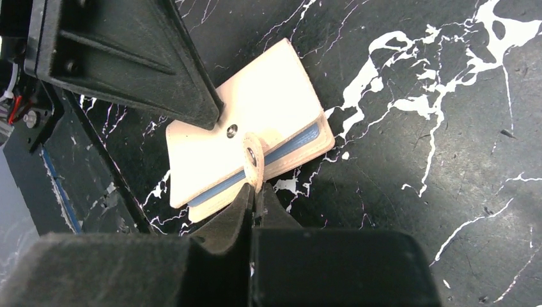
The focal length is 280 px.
**Find the depth of pixel column 456, row 128.
A: 7.0 cm
B: 13.7 cm
C: 53.2 cm
D: 27.0 cm**
B

**Give the depth of pixel column 273, row 138 relative to the camera.
A: 26.2 cm
B: 14.6 cm**
B

**I'd like the distance from the camera to pixel column 127, row 140.
A: 24.1 cm
B: 46.7 cm
C: 90.4 cm
D: 175.3 cm**
A

**Is pixel column 416, row 169 nearer the camera than pixel column 190, row 32, or is it the reverse?
A: pixel column 416, row 169
B: pixel column 190, row 32**
A

